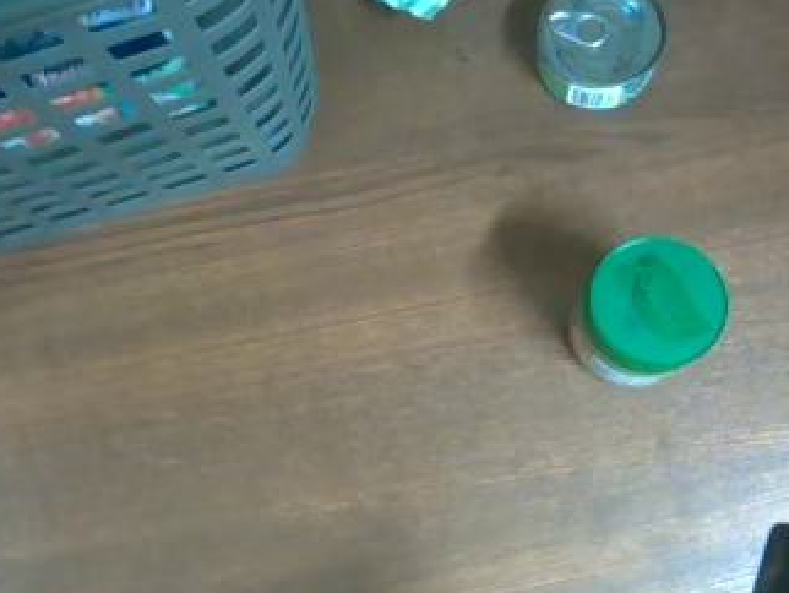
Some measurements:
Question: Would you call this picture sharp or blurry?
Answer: Blurry

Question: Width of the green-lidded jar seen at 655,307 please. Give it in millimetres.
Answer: 67 millimeters

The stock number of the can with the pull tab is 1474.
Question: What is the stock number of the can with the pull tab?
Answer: 1474

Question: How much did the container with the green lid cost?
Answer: Can't tell from the photo

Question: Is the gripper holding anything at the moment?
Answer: No, nothing visible

